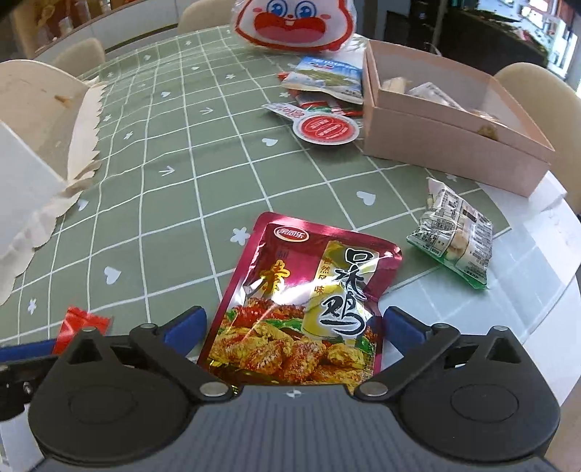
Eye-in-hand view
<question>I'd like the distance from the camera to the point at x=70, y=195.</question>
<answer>213 millimeters from the camera.</answer>
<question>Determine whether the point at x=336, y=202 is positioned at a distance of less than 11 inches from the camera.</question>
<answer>Yes.</answer>
